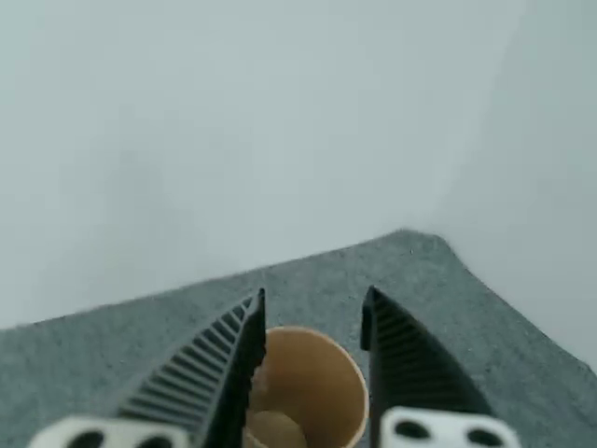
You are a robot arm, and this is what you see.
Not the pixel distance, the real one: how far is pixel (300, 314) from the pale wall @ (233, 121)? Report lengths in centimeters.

23.8 cm

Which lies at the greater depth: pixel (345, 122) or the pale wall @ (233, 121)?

Pixel (345, 122)

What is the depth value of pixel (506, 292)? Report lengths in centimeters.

58.0 cm

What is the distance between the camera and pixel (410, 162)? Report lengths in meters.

0.559 m

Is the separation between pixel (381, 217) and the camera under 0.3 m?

No

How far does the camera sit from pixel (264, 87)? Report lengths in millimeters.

380 mm

